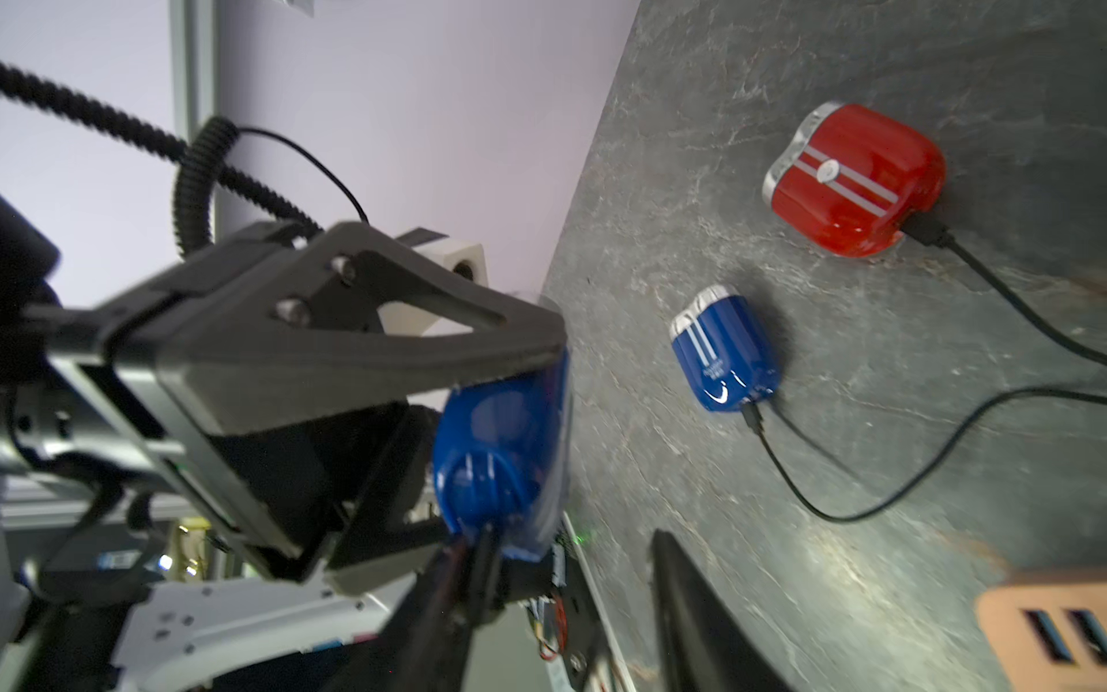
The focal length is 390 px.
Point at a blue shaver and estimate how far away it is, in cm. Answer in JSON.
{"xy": [716, 333], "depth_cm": 23.3}
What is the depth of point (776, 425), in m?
0.228
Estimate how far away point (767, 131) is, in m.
0.255
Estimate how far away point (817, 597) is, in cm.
19.8
